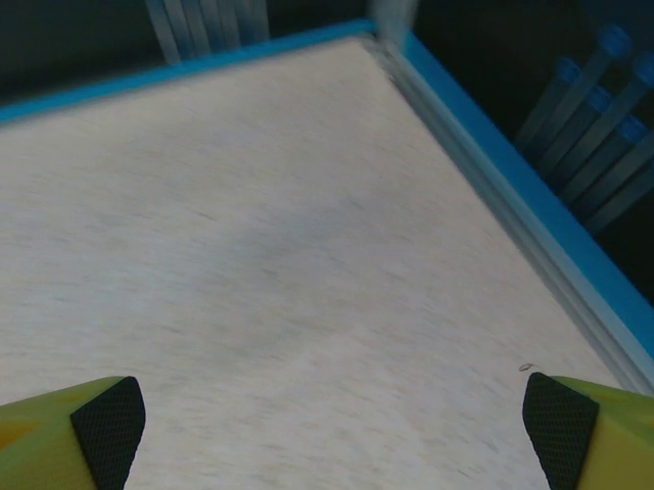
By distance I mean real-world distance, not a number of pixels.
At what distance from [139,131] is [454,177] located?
32.4 centimetres

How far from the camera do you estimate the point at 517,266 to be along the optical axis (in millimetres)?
350

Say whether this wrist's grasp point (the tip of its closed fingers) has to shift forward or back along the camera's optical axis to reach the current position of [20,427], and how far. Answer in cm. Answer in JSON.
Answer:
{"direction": "back", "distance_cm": 2.3}

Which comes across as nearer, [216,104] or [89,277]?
[89,277]

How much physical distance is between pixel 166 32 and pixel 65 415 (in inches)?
18.40

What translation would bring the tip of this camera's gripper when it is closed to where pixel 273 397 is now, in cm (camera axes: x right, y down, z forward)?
(-4.1, 7.3, 19.7)

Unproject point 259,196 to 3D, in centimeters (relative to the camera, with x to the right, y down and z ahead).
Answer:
(-6.5, -4.9, 37.5)

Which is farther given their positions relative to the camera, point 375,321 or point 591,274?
point 591,274

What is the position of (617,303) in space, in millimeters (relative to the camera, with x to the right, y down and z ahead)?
(252, 48, 345)

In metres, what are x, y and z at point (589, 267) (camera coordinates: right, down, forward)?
(0.239, 0.017, 0.364)

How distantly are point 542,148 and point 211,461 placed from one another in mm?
410

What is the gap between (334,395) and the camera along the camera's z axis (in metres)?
0.292

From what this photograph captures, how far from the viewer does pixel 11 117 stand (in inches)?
16.30

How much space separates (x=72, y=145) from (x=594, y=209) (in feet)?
1.676

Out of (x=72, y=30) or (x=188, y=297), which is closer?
(x=188, y=297)

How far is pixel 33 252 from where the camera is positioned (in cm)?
33.7

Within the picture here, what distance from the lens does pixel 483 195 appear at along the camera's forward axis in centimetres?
38.8

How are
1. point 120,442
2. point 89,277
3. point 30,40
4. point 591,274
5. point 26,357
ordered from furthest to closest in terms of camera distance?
point 30,40, point 591,274, point 89,277, point 26,357, point 120,442

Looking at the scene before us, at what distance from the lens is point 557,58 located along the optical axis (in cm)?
35.7

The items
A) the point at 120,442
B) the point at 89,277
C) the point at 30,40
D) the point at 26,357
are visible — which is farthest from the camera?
the point at 30,40

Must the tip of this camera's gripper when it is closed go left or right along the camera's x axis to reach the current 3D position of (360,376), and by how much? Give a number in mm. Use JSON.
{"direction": "right", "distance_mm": 22}

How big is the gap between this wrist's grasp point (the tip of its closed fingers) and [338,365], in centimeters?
21.7

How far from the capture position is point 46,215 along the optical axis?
0.356 m

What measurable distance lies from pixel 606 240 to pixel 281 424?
33.3cm

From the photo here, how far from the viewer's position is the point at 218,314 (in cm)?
31.8

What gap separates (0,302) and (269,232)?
0.723 ft

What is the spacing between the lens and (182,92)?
0.440 meters
